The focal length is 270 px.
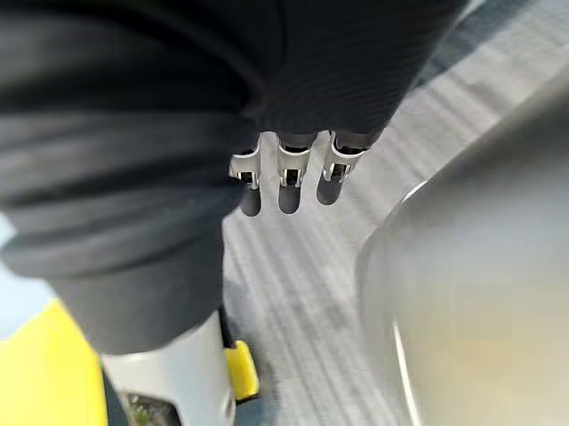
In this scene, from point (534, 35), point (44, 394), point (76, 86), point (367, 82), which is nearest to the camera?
point (76, 86)

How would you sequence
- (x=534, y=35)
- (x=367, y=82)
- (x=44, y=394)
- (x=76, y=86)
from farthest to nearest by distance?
(x=534, y=35) → (x=44, y=394) → (x=367, y=82) → (x=76, y=86)

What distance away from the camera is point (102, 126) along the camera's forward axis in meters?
0.042

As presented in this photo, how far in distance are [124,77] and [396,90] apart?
0.060 metres

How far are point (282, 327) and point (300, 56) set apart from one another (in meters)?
0.643

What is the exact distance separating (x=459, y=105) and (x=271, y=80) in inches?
26.77

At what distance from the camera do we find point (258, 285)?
0.693m

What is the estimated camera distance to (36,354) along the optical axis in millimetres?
359

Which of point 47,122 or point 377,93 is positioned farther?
point 377,93

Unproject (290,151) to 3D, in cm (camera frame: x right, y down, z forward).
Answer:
(0.7, -3.4, 12.6)

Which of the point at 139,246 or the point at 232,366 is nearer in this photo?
the point at 139,246

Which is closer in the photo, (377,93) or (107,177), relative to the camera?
(107,177)

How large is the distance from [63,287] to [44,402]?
16.66 inches

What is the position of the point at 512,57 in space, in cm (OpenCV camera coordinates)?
(48.2, -34.1, 53.6)

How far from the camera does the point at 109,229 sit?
47 millimetres

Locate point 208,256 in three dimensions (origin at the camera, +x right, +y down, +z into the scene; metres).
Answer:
(-0.015, 0.007, 0.061)

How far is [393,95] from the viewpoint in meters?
0.068

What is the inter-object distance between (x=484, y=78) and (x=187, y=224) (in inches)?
29.10

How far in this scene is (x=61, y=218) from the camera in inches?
1.76

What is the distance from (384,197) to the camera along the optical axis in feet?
1.940

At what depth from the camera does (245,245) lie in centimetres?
74.4

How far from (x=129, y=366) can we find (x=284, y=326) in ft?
2.004

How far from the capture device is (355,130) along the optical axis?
8.1cm
